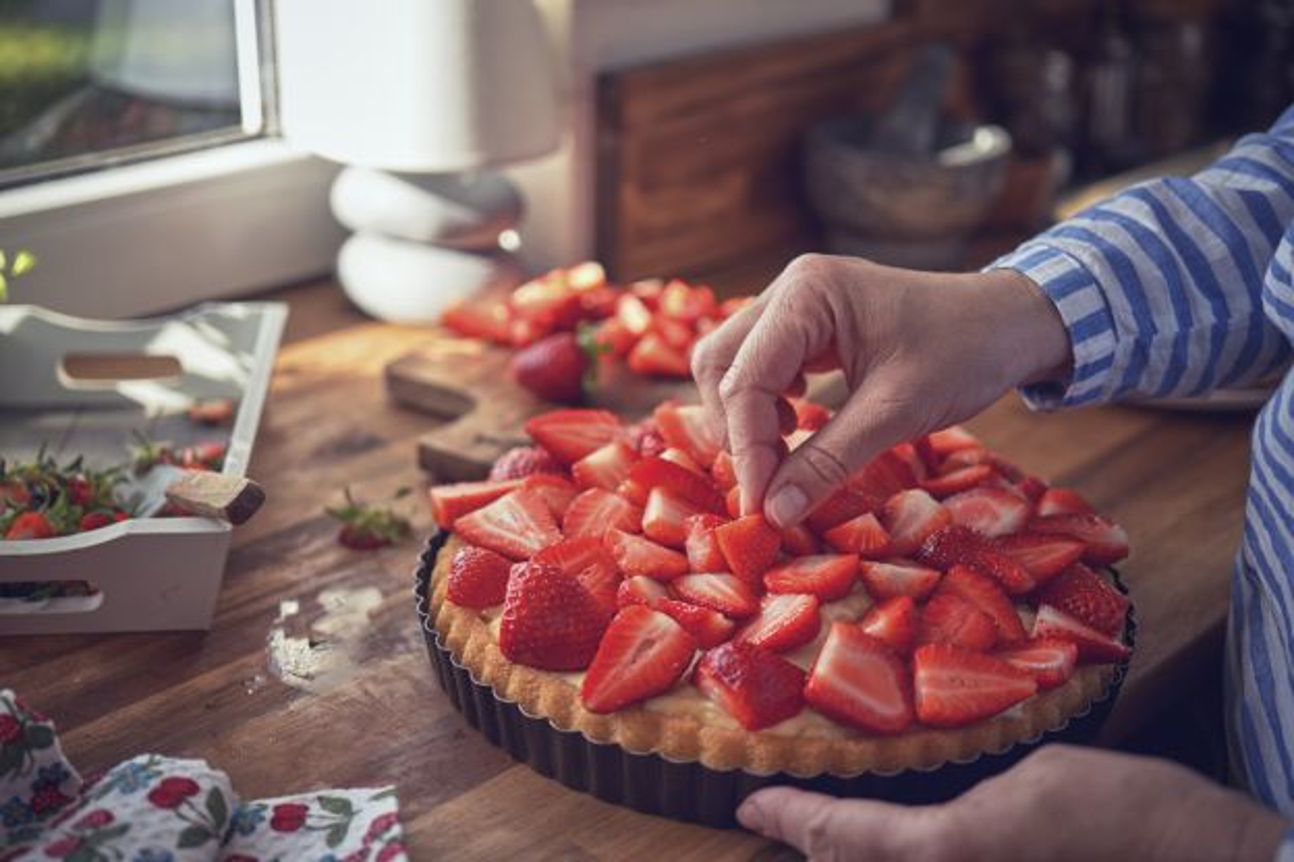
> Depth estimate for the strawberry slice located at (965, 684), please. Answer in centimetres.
88.8 cm
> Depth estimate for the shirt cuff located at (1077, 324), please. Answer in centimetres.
98.9 cm
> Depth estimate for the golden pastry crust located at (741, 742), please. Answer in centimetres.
88.1 cm
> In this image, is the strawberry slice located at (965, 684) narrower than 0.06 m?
yes
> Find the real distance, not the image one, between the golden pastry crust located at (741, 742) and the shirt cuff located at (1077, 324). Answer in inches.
9.5 in
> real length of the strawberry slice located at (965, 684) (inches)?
1.8 in
